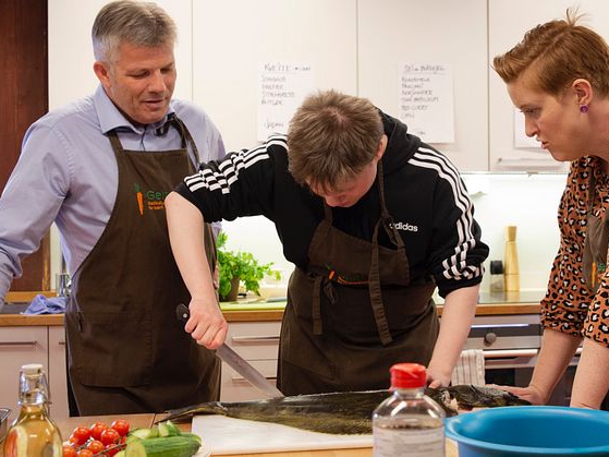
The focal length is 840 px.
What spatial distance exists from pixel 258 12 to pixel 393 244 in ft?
5.82

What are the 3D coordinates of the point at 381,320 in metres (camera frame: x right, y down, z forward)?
(0.18, 0.21, 1.94)

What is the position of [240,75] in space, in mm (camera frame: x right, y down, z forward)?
(-259, -614, 3381)

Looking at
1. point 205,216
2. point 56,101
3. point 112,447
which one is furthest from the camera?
point 56,101

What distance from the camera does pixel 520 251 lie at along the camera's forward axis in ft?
13.3

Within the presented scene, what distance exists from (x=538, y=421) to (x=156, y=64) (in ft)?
4.35

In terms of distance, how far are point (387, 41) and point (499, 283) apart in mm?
1223

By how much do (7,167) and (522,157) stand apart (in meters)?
2.20

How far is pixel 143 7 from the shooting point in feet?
6.60

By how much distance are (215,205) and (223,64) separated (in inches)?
61.5

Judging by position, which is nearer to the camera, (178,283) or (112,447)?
(112,447)

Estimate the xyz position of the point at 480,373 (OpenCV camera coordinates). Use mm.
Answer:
(563, 463, 2686)

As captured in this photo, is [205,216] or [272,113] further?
[272,113]

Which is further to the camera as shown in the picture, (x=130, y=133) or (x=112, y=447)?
(x=130, y=133)

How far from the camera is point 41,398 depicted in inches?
42.2

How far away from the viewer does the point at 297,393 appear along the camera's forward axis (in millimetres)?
2059

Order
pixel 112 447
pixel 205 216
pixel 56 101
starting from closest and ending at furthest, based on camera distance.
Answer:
pixel 112 447 < pixel 205 216 < pixel 56 101

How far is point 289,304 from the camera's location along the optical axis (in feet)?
7.03

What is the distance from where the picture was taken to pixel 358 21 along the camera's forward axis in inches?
136

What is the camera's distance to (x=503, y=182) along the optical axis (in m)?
4.01

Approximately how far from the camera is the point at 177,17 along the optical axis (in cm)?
334

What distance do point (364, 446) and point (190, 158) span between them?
990 mm

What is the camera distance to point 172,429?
1.31 m
